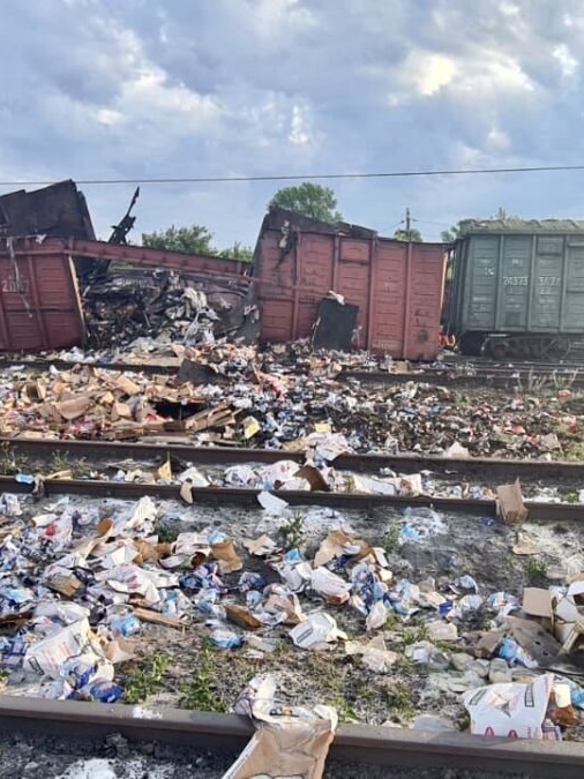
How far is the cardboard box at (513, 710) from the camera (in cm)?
276.6
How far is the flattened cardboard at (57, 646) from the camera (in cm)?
323.2
